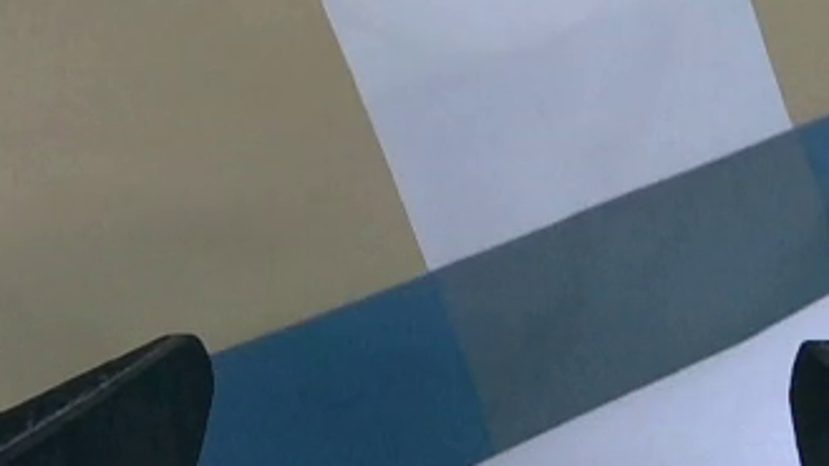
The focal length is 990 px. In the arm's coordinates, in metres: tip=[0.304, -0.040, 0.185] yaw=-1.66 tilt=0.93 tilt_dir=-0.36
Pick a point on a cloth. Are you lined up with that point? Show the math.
Cloth: at (454, 21)
Spot straight below the gripper: (345, 298)
Offset right in the picture ≈ 0.032 m
Offset up in the picture ≈ 0.086 m
Picture right, in the arm's axes = (cos(yaw), sin(yaw)) = (cos(-1.66), sin(-1.66)) = (-0.089, -0.996)
Picture up, in the arm's axes = (-sin(yaw), cos(yaw)) = (0.996, -0.089)
Move = offset right × picture right + offset up × picture up = 0.032 × (-0.089, -0.996) + 0.086 × (0.996, -0.089) = (0.083, -0.040) m
Goal = tip + move = (0.304, -0.040) + (0.083, -0.040) = (0.387, -0.080) m
Length of the move = √(0.083² + (-0.040)²) = 0.092 m
Lined up (within 0.02 m)? 0.092 ≥ 0.02, so no
